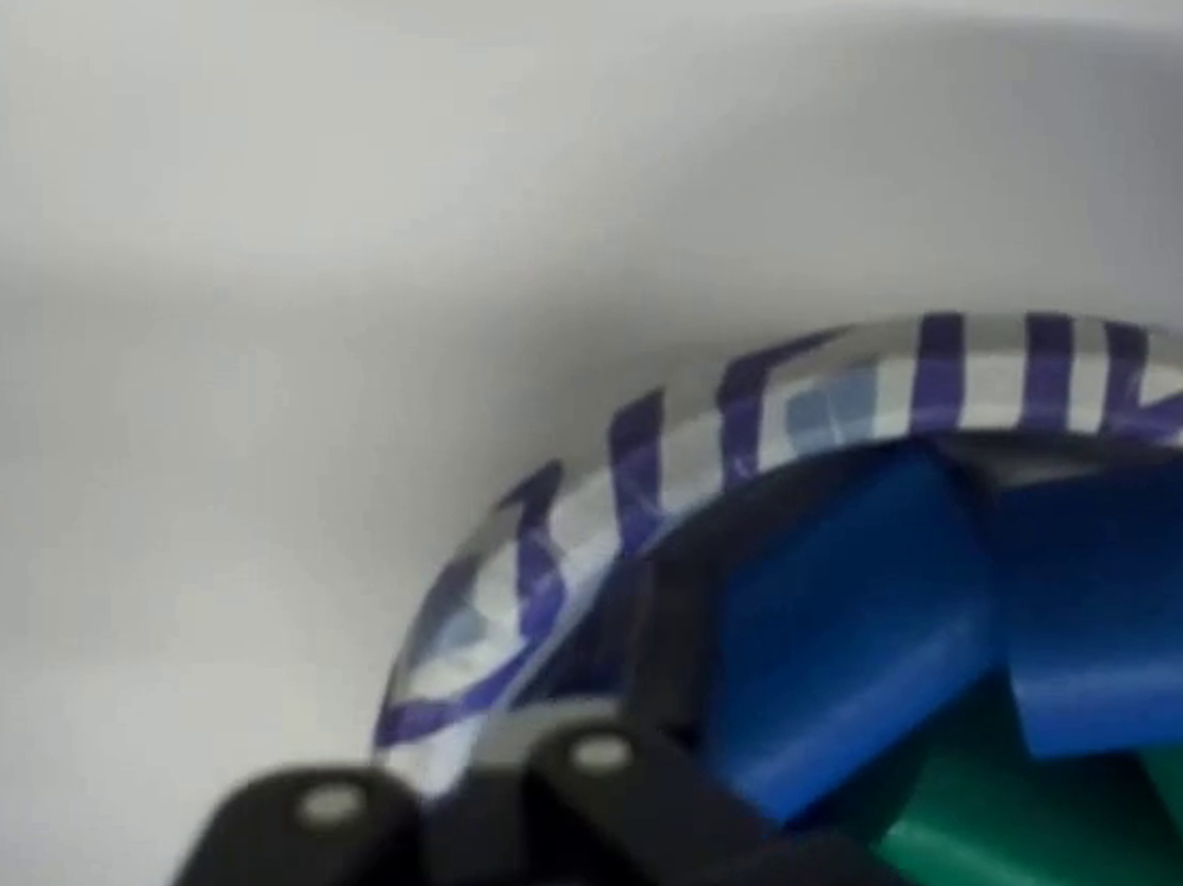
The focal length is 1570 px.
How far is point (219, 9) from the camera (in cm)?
18.1
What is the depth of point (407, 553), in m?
0.213
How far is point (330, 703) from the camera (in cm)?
22.5
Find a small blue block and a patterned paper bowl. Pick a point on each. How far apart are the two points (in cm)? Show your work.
Small blue block: pixel (1143, 555), depth ≈ 16.1 cm
Patterned paper bowl: pixel (1066, 379), depth ≈ 15.4 cm
Offset across the image ≈ 2.0 cm
Depth offset = 16.1 - 15.4 = 0.7 cm
Total distance = √(offset across the image² + depth offset²) = √(2.0² + 0.7²) = 2.1 cm
